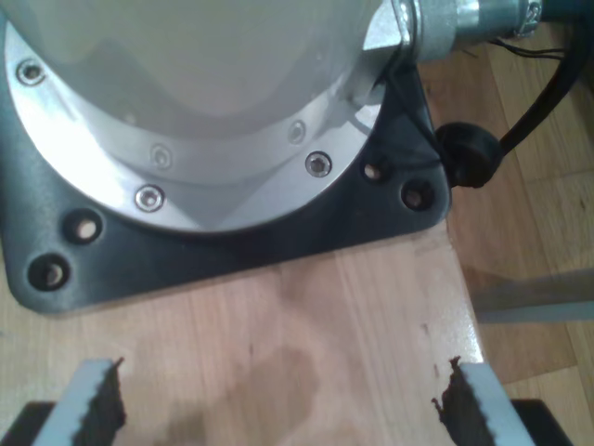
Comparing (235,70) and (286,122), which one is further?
(286,122)

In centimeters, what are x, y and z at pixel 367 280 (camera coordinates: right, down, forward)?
(2.3, 1.8, 19.2)

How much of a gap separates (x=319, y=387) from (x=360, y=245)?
1.93 inches

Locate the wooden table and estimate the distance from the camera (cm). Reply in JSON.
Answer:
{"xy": [325, 326], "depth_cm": 18.8}

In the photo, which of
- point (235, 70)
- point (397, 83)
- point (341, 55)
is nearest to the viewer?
point (235, 70)

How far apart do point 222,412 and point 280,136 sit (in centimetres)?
8.9

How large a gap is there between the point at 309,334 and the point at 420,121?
0.266 ft

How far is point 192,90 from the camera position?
11.5 cm

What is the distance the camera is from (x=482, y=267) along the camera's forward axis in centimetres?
106.0

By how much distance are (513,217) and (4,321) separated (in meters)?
1.039

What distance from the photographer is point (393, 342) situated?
0.624 feet

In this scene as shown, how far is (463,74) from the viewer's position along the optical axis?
1.139 metres

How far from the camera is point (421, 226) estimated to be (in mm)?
193

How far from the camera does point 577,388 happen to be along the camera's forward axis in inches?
39.69

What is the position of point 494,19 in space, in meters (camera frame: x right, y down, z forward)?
(0.058, -0.061, 0.169)

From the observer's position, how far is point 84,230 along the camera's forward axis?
0.182 m

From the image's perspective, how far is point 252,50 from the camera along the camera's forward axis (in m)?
0.107

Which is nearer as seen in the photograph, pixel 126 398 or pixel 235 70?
pixel 235 70
